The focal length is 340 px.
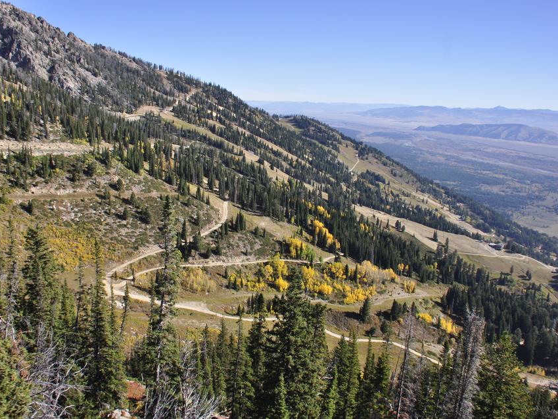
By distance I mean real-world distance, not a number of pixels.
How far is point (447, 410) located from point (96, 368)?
4011 cm

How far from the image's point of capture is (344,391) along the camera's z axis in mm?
49919

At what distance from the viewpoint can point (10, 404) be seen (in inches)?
663

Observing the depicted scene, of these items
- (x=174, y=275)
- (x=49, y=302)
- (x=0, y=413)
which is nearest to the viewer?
(x=0, y=413)

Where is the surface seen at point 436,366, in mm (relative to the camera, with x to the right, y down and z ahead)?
(27917, 27808, 59392)

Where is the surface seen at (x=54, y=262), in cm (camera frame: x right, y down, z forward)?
(-3585, 856, 5483)

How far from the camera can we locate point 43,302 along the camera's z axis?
4537 centimetres

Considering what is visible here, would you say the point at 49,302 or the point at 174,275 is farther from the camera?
the point at 49,302

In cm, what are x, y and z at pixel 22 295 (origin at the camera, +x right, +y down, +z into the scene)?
(-3609, 1213, 4821)

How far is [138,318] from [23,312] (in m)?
30.2

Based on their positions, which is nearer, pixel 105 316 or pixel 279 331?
pixel 279 331

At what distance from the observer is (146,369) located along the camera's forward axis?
91.1 ft

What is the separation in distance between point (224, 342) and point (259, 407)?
1316 inches

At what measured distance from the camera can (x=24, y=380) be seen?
18.7 m

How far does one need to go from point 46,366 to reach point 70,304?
34979mm

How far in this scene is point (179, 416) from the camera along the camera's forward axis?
22.7 m

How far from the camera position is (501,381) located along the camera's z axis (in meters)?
32.3

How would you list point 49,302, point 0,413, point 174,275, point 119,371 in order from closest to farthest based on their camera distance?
point 0,413 < point 174,275 < point 119,371 < point 49,302

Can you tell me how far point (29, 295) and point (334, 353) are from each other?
46.8 m

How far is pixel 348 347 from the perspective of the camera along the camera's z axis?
180 feet

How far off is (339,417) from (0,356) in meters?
44.9

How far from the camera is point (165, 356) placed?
87.3 ft

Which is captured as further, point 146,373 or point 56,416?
point 146,373
